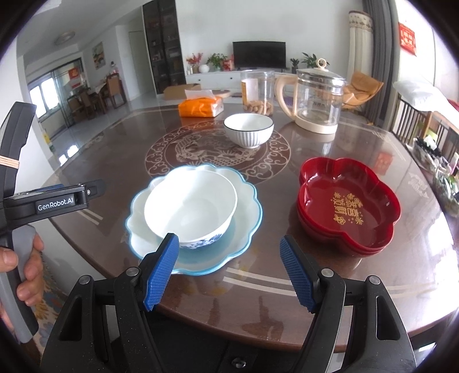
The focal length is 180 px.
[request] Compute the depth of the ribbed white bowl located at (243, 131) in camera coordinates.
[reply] 33.9 cm.
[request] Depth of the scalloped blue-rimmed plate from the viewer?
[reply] 20.7 cm.
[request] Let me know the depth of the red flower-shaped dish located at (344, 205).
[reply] 22.9 cm.
